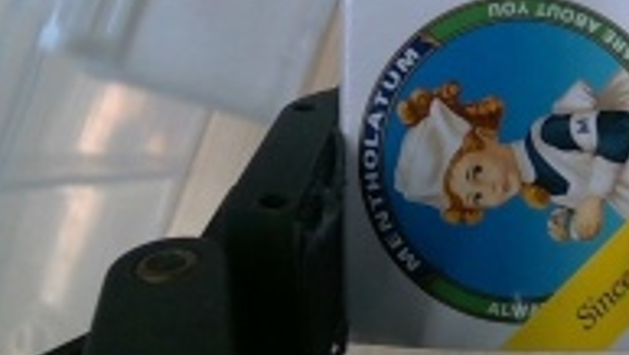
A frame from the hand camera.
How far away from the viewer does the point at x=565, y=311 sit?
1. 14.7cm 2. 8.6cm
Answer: 2.
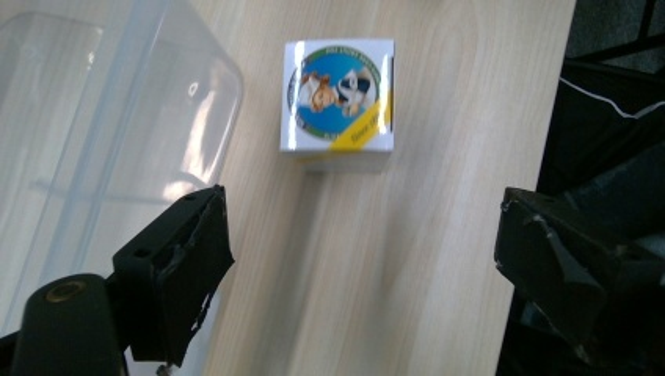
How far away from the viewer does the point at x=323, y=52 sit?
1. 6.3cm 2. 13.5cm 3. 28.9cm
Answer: 2.
